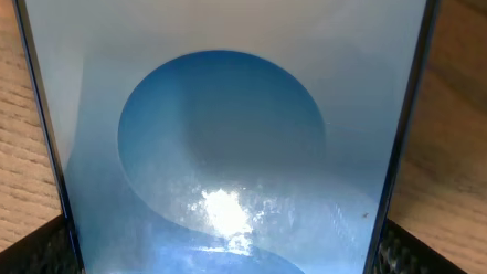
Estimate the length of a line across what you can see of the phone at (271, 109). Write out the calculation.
Actual size ≈ 7.6 cm
Edges: (39, 109), (411, 109)
Size in pixels = 411 − 39 = 372 px
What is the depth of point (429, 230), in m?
0.097
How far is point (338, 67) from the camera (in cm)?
6.8
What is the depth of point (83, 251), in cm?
8.9
